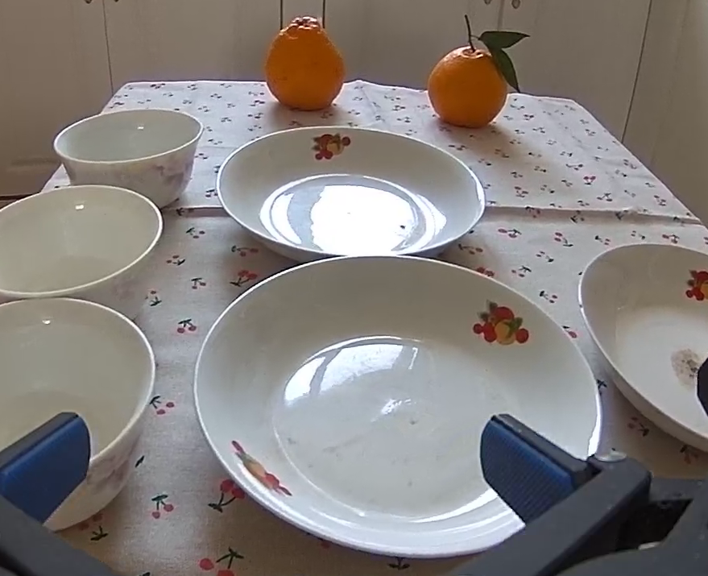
By my estimate, the spot at pixel (610, 227) is 18.1 inches from the camera.
The spot at pixel (464, 404) lies at roughly 11.4 inches from the camera.
Looking through the camera, the spot at pixel (445, 71) is about 22.5 inches away.
The actual distance between the spot at pixel (627, 229) and the spot at pixel (445, 71) is close to 9.5 inches.
The estimated distance from the spot at pixel (258, 70) to the spot at pixel (464, 404) is 43.0 inches.
